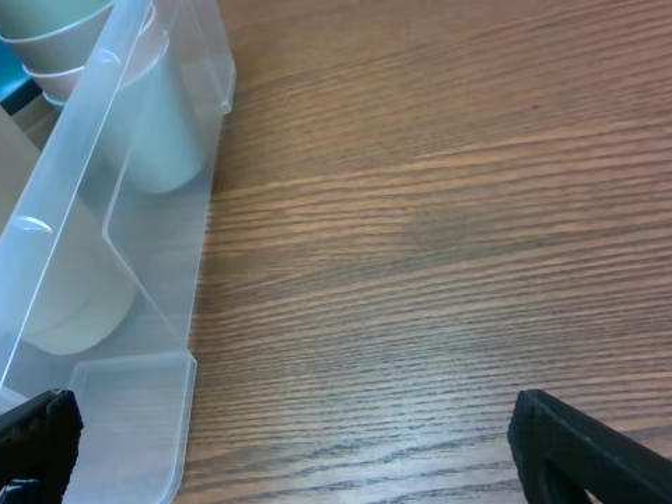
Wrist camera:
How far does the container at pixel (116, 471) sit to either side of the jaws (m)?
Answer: My estimate is 0.072m left.
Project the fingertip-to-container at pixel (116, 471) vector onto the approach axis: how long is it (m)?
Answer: About 0.060m along the axis.
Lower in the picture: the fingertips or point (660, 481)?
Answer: Point (660, 481) is lower in the picture.
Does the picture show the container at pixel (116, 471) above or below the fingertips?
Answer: In the picture, the container at pixel (116, 471) is below the fingertips.
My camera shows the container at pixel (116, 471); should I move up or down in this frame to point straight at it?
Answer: That's a move down.
